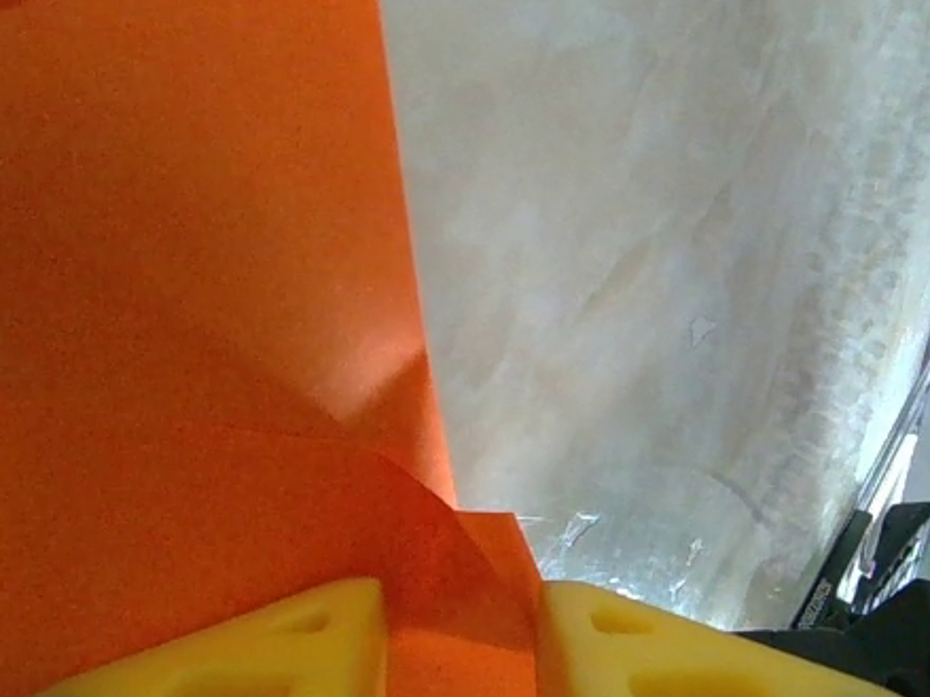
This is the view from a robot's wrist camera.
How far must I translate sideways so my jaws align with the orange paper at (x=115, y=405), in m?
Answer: left by 0.027 m
